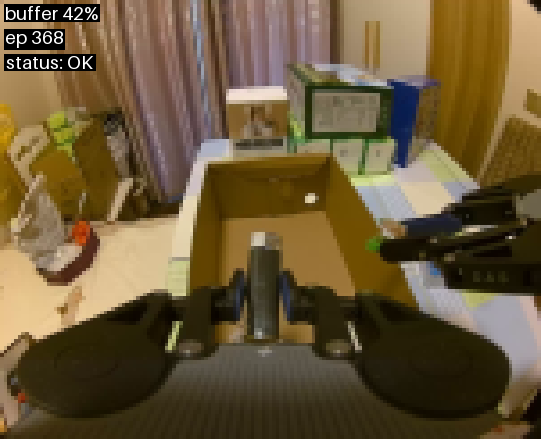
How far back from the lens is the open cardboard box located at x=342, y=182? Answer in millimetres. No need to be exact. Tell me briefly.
371 mm or so.

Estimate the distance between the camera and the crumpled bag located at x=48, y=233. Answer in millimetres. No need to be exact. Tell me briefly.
Approximately 708 mm.

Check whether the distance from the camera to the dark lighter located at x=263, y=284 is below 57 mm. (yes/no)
No.

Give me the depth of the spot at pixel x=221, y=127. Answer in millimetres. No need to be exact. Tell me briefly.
About 1507 mm from the camera.

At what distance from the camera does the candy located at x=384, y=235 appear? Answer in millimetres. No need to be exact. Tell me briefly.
Roughly 181 mm.

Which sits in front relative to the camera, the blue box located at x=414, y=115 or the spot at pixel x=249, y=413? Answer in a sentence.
I'd say the spot at pixel x=249, y=413.

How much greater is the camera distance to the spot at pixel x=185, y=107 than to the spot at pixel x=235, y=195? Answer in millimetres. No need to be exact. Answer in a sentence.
Depth difference is 947 mm.

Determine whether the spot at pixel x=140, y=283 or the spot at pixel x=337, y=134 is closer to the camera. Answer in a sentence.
The spot at pixel x=337, y=134 is closer.

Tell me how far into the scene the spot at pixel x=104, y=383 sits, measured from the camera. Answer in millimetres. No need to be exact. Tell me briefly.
40 mm.

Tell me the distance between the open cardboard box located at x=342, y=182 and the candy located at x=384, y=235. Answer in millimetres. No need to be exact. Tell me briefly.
Somewhere around 202 mm.

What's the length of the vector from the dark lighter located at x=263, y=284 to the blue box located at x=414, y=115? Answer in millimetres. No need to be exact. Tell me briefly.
~588 mm

